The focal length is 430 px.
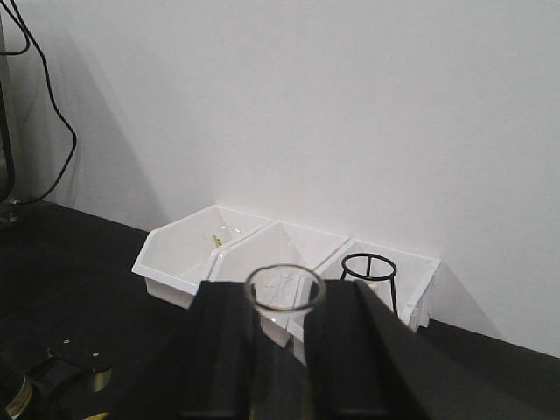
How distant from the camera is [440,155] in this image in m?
0.681

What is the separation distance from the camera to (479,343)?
0.695 metres

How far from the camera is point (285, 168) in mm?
831

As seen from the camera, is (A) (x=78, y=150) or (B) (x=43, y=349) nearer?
(B) (x=43, y=349)

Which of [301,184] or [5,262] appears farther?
[5,262]

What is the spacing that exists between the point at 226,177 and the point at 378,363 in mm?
839

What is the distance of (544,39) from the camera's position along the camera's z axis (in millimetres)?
579

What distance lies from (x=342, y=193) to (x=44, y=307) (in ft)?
1.834

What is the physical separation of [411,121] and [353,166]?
126 millimetres

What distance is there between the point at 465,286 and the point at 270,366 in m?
0.690

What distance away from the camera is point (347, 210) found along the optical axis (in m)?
0.787

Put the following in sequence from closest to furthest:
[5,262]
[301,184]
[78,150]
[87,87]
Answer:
[301,184], [5,262], [87,87], [78,150]

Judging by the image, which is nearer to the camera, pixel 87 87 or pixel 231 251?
pixel 231 251

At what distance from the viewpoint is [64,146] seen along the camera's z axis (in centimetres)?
116.3

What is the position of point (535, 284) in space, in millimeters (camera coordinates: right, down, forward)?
(382, 131, 657)

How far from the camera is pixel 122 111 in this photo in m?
1.019

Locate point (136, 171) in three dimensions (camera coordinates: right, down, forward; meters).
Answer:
(-0.350, -0.065, 1.050)

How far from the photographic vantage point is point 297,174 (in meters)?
0.822

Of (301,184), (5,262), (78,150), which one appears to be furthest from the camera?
(78,150)

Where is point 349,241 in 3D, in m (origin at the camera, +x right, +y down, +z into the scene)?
(0.125, 0.079, 0.783)

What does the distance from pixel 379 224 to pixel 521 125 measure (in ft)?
0.877

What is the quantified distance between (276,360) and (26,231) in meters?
1.149

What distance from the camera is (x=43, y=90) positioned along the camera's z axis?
1144 mm
